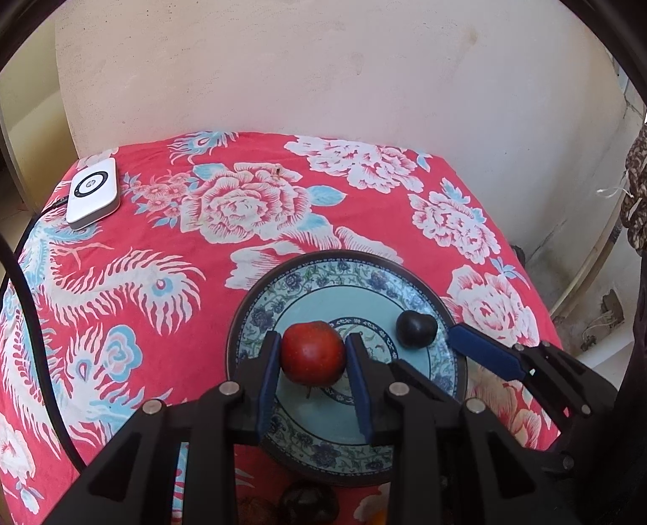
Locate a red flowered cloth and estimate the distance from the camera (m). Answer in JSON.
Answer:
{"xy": [246, 204], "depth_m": 0.208}

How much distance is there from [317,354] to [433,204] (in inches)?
9.64

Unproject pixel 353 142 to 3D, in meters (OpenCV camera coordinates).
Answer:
(0.042, -0.162, 0.321)

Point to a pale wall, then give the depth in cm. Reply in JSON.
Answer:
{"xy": [322, 70], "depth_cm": 23.8}

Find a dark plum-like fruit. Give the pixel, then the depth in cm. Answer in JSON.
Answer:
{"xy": [416, 329], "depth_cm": 14.5}

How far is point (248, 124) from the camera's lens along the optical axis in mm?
274

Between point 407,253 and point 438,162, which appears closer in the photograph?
point 407,253

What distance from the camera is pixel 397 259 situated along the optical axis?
0.208m

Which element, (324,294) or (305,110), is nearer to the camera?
(324,294)

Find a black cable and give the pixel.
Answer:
(27, 289)

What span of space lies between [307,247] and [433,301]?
0.332 feet

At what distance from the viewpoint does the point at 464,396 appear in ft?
0.418

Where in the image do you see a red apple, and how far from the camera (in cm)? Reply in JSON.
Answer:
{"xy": [314, 352], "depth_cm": 10.3}

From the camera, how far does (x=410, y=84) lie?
10.55 inches

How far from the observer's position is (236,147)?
0.851ft

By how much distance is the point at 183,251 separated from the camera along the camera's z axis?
0.168 metres

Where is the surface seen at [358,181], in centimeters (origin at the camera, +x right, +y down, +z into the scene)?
(3.8, -8.7, 26.9)

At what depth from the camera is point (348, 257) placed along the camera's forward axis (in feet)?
0.592

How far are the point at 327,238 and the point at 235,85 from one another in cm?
20.8

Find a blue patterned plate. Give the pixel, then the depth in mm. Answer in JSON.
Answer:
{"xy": [343, 259], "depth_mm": 180}

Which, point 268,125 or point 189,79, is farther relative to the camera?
point 268,125

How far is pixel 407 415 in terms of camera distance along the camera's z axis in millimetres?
63

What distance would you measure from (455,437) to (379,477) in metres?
0.063
